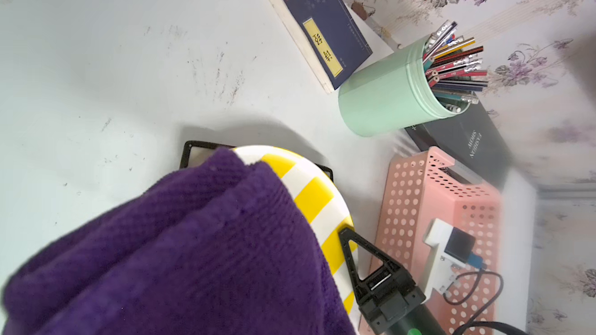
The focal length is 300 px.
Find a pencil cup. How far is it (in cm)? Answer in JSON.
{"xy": [387, 99], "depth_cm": 41.7}
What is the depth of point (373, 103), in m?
0.437
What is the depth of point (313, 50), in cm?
46.1
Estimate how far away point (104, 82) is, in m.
0.338
